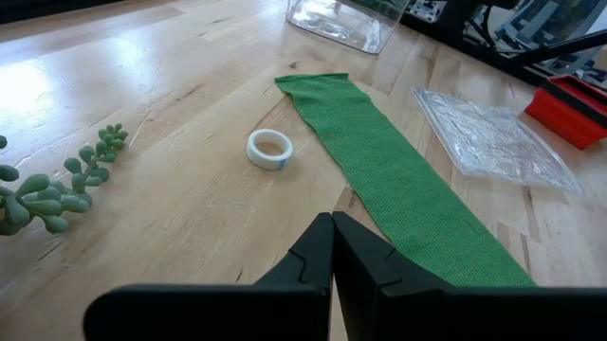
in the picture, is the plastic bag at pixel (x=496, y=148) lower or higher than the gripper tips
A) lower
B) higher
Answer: B
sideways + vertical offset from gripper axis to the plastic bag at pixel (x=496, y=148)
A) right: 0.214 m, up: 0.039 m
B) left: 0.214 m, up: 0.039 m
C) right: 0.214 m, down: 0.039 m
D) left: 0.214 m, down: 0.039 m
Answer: C
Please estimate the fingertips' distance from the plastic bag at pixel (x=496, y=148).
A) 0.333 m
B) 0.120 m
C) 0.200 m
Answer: A
